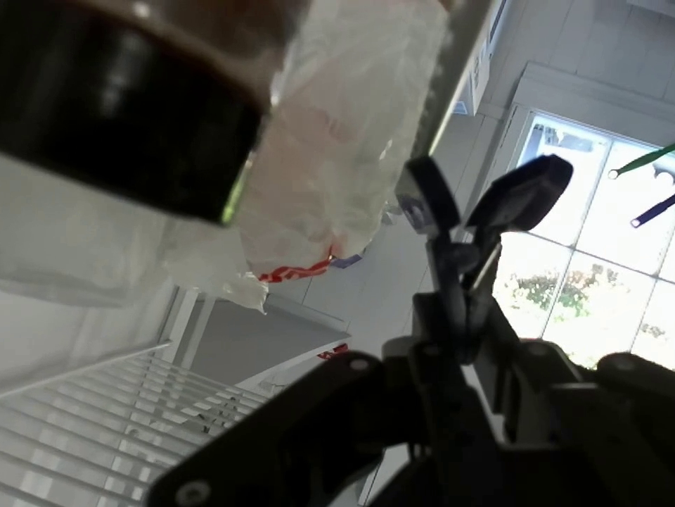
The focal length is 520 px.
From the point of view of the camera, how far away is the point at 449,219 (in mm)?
133

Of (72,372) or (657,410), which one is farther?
(72,372)

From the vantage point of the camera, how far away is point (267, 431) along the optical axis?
95 millimetres

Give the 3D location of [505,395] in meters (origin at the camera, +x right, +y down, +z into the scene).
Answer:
(0.042, 0.035, 0.127)

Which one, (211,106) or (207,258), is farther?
(207,258)

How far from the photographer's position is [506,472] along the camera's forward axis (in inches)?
3.03

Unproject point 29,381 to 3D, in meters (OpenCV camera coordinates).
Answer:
(-0.129, 0.054, 0.224)

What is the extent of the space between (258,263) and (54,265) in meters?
0.087

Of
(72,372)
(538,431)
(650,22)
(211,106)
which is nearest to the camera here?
(211,106)

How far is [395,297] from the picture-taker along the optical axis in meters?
1.434

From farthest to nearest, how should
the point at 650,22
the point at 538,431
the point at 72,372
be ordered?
1. the point at 650,22
2. the point at 72,372
3. the point at 538,431

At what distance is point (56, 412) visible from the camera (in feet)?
0.693

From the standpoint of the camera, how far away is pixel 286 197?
20.1 centimetres

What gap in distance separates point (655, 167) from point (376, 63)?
148.2cm

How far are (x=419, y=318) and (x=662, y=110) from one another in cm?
153.7

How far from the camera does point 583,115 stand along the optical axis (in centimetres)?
138.6

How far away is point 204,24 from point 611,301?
1550mm

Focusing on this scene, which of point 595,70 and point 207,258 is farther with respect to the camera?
point 595,70

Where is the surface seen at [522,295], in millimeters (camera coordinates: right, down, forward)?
(527, 119, 1440)

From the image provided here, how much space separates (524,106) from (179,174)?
1.485 metres

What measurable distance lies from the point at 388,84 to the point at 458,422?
0.461 feet

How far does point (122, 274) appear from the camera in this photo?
14.7 centimetres

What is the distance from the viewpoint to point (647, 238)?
4.541ft
